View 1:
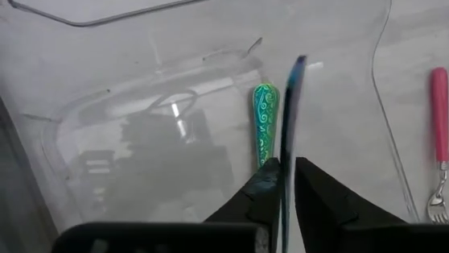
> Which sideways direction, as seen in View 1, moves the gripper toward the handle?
right
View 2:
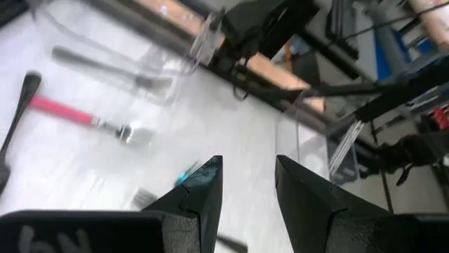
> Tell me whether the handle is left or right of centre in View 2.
left
